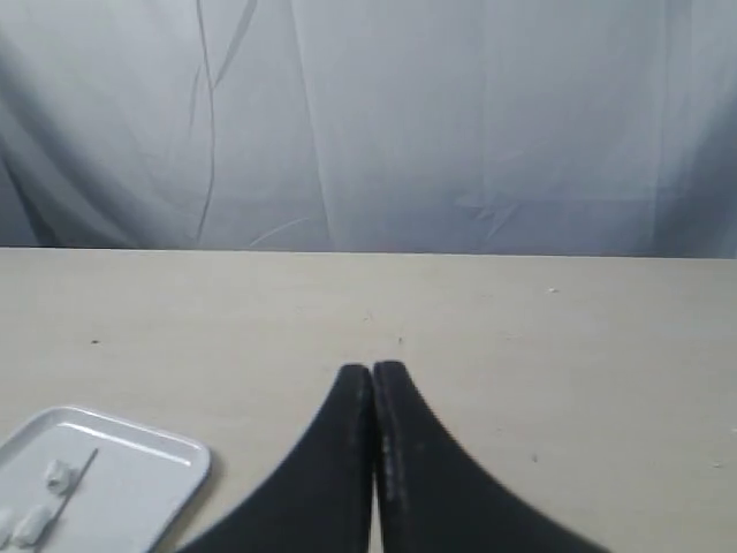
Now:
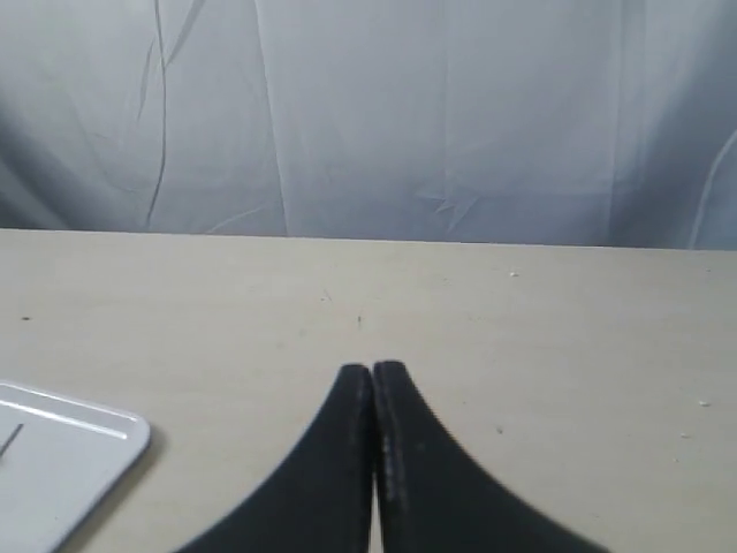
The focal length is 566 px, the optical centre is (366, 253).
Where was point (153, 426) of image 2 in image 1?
[213, 454]
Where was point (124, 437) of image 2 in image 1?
[188, 464]
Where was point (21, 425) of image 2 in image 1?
[96, 450]
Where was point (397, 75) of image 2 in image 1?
[435, 90]
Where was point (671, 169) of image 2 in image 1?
[719, 175]
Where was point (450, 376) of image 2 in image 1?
[488, 403]
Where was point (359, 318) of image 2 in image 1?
[400, 340]
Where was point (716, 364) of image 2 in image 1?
out of view
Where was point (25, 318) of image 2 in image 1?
[94, 341]
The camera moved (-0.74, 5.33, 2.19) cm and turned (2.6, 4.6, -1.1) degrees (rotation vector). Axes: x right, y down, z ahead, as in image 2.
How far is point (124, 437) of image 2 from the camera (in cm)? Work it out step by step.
In image 1: (188, 464)
Lens distortion: small
With the camera's turn undone = (188, 464) rotated by (-2.6, -4.6, 1.1) degrees = (128, 497)
Disparity in y = 497 - 437 = 60 px
Pixels from centre = 497 - 253 = 244 px
Depth = (focal length * move down - pixels from centre * move ahead) / disparity = (566 * 5.33 - 244 * 2.19) / 60 = (3016.78 - 534.36) / 60 = 2482.42 / 60 = 41.4 cm
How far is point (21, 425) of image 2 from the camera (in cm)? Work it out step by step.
In image 1: (96, 450)
Lens distortion: small
With the camera's turn undone = (96, 450) rotated by (-2.6, -4.6, 1.1) degrees = (28, 483)
Disparity in y = 483 - 425 = 58 px
Pixels from centre = 483 - 253 = 230 px
Depth = (focal length * move down - pixels from centre * move ahead) / disparity = (566 * 5.33 - 230 * 2.19) / 58 = (3016.78 - 503.7) / 58 = 2513.08 / 58 = 43.3 cm
